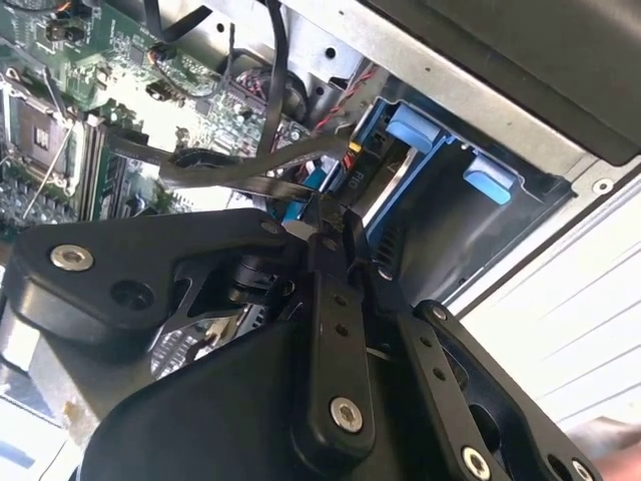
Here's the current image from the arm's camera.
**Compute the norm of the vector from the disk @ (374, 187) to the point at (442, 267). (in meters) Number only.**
0.066

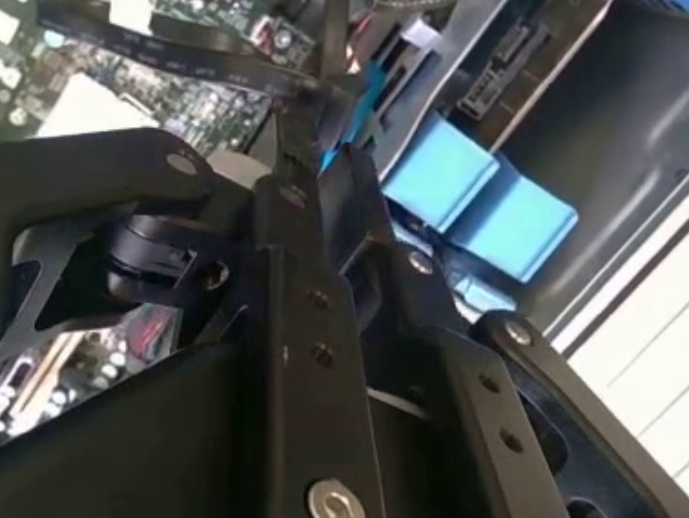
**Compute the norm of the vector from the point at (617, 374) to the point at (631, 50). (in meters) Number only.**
0.223

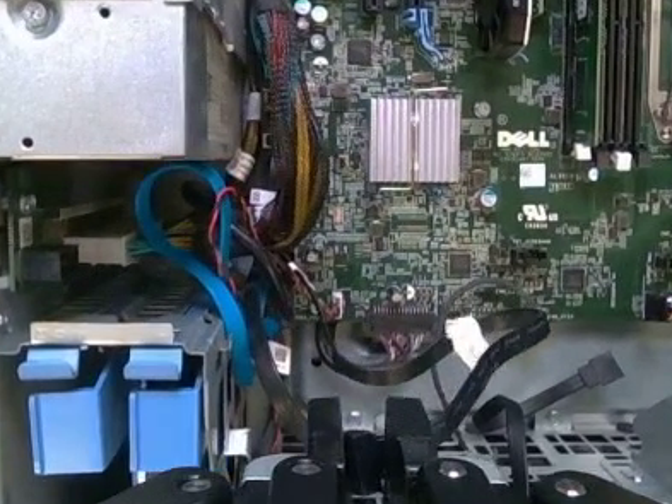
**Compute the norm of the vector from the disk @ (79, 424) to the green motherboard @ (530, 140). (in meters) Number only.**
0.242

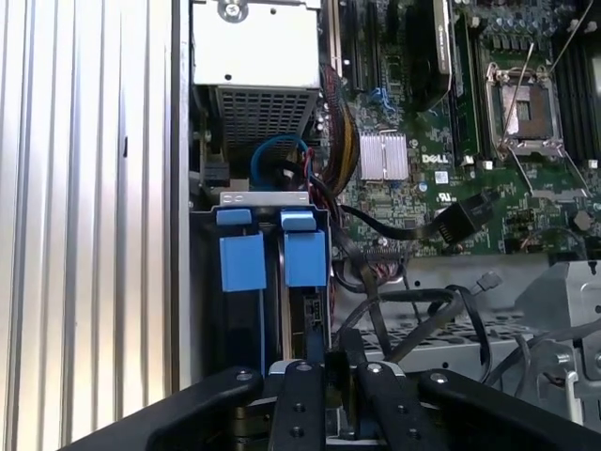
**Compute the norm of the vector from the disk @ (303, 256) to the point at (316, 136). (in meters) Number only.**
0.177

